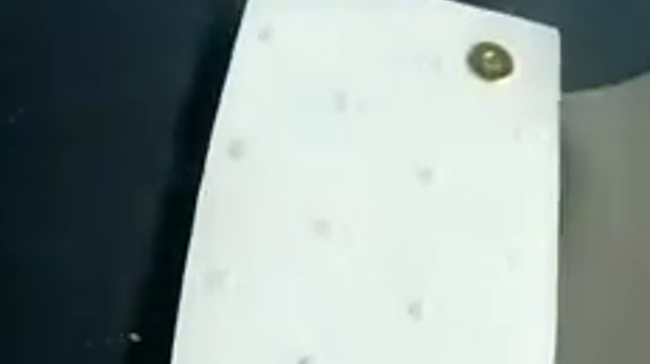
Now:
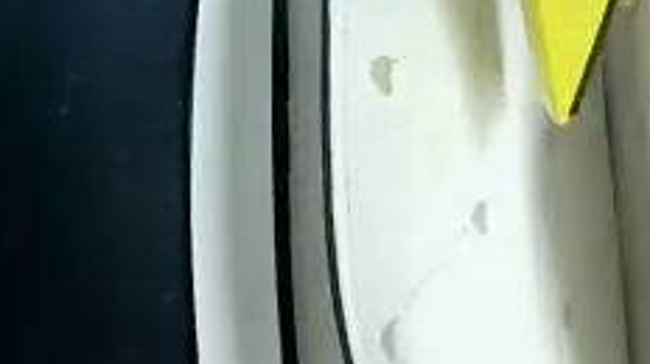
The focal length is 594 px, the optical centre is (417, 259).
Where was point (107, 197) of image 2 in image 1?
[188, 225]
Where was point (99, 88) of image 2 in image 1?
[189, 163]
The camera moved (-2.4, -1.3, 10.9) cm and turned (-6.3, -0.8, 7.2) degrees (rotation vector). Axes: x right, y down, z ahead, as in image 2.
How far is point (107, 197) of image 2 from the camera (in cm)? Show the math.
Match in image 1: (188, 225)
Lens distortion: too large to triangulate
Depth by eye: about 11.6 cm
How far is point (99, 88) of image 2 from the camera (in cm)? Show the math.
Match in image 1: (189, 163)
Lens distortion: too large to triangulate
Depth by eye: about 11.6 cm
